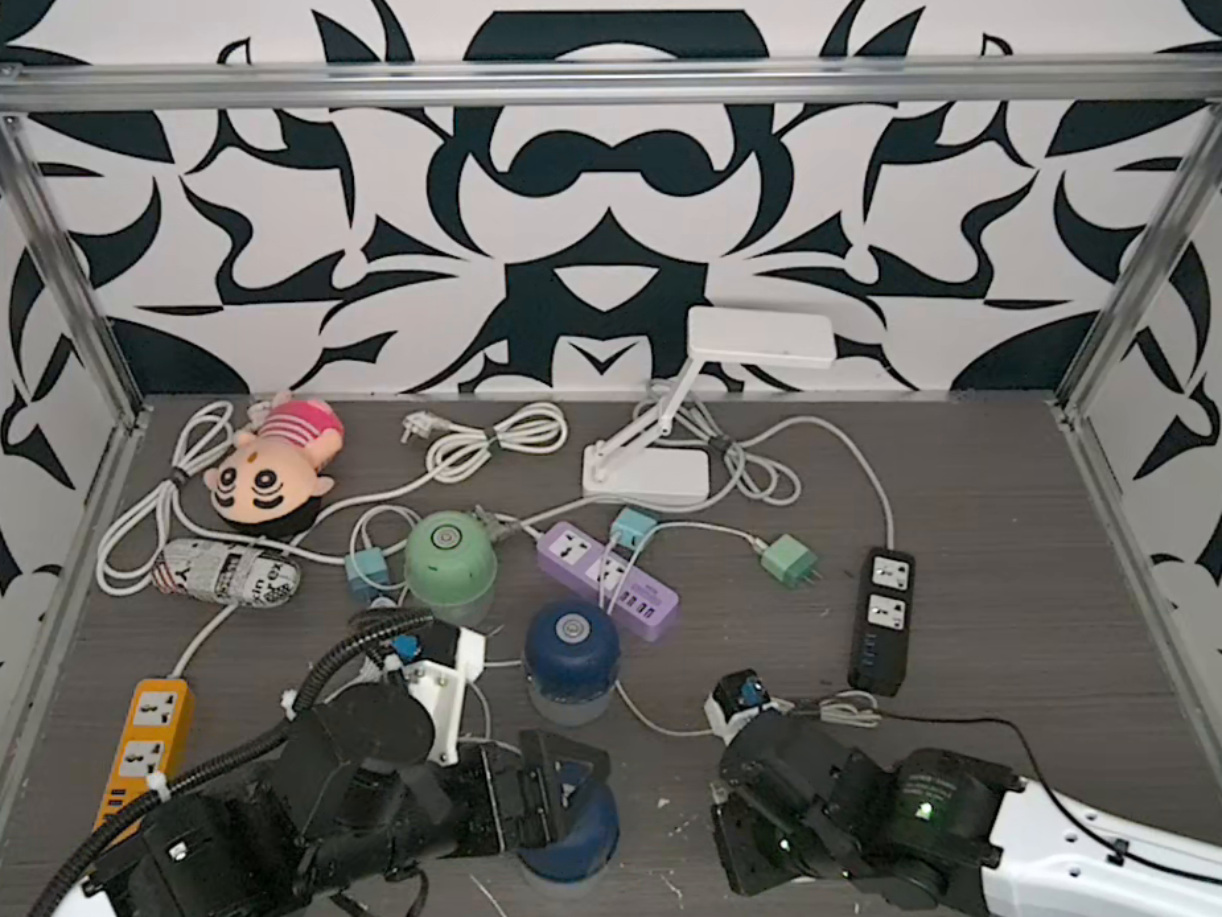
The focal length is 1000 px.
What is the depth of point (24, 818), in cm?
90.6
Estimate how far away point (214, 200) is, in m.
1.051
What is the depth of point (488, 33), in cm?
91.2
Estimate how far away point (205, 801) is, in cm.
53.0
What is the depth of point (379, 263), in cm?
111.7
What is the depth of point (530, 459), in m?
1.159
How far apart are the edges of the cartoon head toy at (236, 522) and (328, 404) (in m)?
0.171
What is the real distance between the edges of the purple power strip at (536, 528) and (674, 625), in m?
0.181
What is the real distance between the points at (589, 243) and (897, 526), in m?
0.457
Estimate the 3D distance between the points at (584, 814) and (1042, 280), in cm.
87.0
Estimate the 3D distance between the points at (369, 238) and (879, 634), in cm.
67.6
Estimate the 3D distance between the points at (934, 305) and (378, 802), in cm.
93.5
